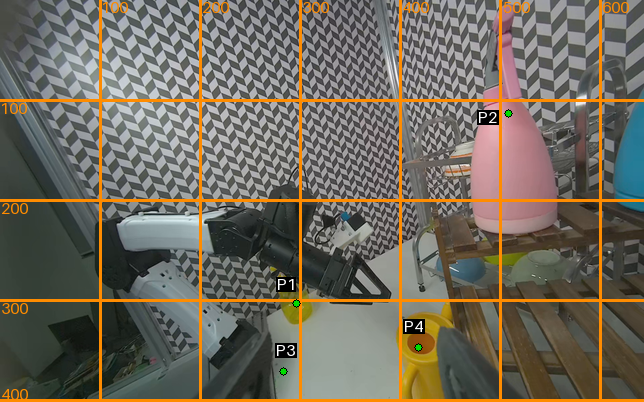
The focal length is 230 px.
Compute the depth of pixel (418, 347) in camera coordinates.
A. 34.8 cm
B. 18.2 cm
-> A. 34.8 cm
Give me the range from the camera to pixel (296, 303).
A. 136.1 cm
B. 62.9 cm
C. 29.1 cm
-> B. 62.9 cm
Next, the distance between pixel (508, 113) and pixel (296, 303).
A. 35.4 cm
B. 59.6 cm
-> B. 59.6 cm
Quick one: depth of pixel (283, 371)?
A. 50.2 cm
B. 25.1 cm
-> A. 50.2 cm
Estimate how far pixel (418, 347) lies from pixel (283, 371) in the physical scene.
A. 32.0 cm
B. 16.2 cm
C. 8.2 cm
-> A. 32.0 cm
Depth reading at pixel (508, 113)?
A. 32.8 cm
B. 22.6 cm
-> B. 22.6 cm
